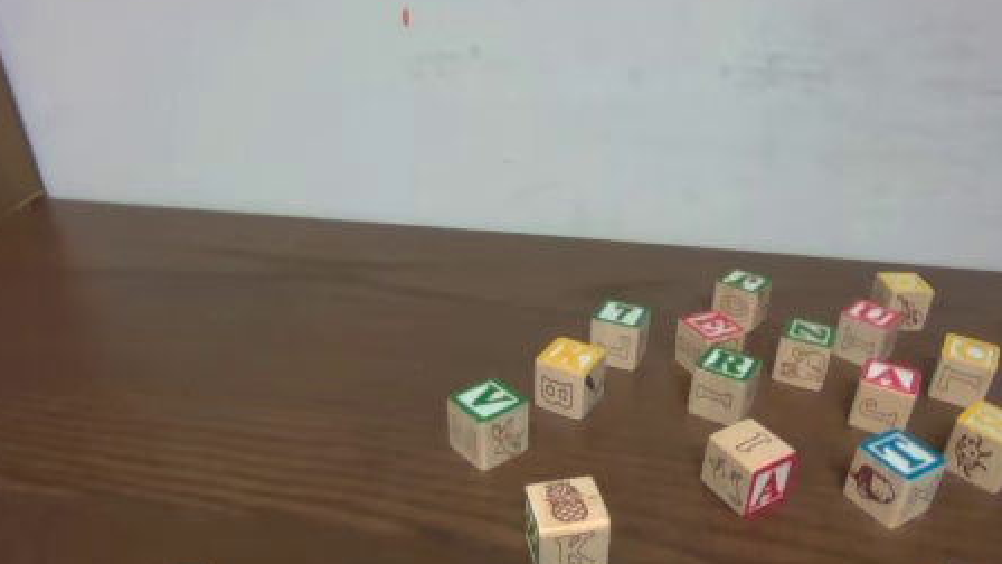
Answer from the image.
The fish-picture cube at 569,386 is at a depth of 39.1 cm.
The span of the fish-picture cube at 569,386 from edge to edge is 3.7 cm.
